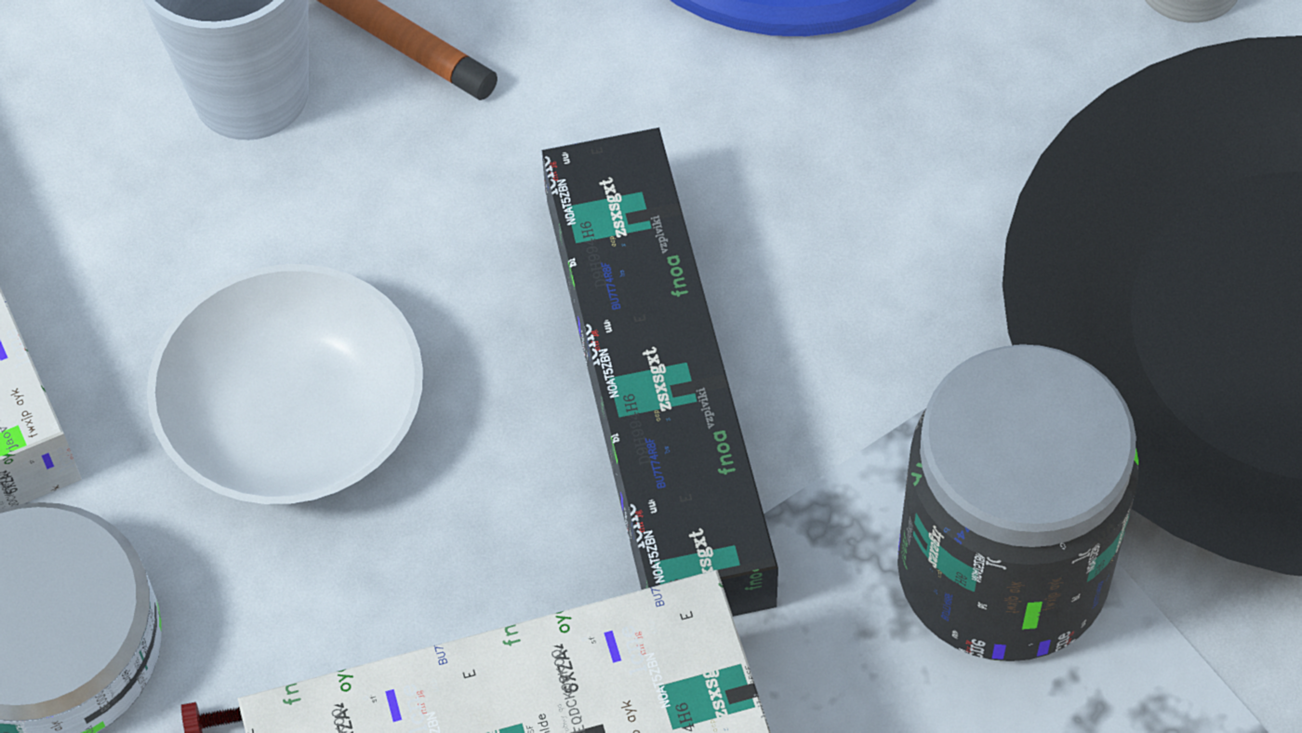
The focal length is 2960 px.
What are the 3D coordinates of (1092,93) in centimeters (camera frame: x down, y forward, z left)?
(-10.9, 118.6, -17.7)

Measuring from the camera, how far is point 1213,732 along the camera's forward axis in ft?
3.437

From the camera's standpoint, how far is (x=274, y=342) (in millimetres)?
1129

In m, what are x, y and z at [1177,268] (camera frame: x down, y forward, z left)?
(-0.038, 1.140, -0.203)

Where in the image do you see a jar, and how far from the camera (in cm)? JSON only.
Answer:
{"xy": [1016, 502], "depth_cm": 97.7}

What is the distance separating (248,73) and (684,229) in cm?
17.8

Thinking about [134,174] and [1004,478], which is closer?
[1004,478]

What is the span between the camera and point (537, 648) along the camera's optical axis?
1.003 metres

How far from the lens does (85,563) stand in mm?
1051

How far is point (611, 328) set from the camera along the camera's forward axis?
3.592ft

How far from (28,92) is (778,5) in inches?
12.01

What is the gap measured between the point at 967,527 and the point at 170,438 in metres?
0.301

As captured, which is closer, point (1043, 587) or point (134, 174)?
point (1043, 587)

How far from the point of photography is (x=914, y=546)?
1.030 metres

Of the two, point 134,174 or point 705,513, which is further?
point 134,174

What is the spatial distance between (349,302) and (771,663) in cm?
21.3

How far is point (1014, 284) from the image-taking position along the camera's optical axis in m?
1.114

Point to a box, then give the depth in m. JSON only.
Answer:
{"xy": [657, 369], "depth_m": 1.086}

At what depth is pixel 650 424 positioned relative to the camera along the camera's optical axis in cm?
107.4
